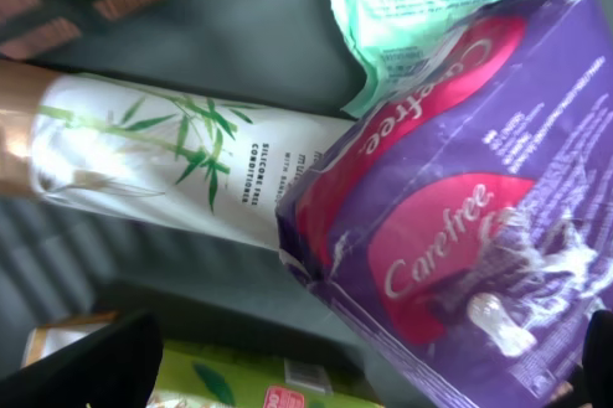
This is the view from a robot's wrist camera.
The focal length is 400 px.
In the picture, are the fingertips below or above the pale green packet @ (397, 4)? Below
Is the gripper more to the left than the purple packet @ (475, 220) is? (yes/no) Yes
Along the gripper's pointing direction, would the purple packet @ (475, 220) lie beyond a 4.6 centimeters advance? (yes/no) No
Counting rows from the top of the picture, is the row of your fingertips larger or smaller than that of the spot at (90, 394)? Smaller
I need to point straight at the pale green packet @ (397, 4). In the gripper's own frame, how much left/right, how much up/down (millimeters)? 14 millimeters to the right, 68 millimeters up
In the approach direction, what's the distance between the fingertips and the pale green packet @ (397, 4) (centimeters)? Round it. 12 centimeters
